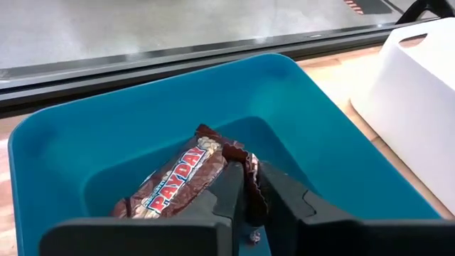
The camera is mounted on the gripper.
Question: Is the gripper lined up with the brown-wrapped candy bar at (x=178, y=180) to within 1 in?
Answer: no

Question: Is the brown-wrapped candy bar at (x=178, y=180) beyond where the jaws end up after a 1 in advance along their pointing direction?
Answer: yes

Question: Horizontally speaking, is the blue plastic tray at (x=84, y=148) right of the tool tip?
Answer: no

